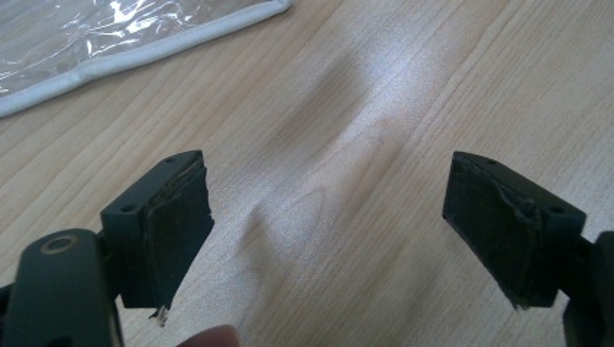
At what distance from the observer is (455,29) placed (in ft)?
0.484

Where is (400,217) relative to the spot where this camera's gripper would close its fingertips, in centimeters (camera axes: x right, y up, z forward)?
(2.7, -1.5, 1.3)

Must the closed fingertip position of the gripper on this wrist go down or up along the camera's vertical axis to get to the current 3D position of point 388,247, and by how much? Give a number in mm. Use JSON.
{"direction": "down", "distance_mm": 27}

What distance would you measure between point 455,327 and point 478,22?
0.135 m

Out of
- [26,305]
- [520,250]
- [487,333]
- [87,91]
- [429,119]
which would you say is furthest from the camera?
[87,91]

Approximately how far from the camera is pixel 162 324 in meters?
0.119

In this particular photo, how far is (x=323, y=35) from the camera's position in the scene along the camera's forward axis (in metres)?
0.153

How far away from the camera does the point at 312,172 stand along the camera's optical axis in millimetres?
133

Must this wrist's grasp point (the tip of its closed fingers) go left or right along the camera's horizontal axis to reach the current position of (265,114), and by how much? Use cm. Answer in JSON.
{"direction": "left", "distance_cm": 2.9}

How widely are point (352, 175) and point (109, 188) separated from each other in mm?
108

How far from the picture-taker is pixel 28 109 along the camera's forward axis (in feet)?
0.514

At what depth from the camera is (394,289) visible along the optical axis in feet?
0.384

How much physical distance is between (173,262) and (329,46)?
11.9 cm

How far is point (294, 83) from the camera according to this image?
0.482 feet

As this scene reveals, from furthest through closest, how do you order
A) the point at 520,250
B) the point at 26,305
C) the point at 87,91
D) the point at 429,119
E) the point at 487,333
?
the point at 87,91
the point at 429,119
the point at 487,333
the point at 520,250
the point at 26,305

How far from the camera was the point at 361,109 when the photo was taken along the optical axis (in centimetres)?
14.0

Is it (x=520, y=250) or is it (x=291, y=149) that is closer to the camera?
(x=520, y=250)

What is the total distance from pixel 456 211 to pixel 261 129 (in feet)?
0.283

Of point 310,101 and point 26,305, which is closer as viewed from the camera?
point 26,305

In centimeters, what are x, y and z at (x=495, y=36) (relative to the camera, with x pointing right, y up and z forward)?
(8.7, 6.4, 14.4)

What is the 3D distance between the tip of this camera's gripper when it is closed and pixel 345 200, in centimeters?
2.0

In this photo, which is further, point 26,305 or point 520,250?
point 520,250

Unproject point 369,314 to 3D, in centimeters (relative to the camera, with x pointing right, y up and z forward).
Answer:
(2.3, -5.2, 11.5)

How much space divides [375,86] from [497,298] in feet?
0.321

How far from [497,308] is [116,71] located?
19.5 cm

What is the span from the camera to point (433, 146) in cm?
13.2

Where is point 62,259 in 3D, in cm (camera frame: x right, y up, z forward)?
(-4.8, -1.7, 6.1)
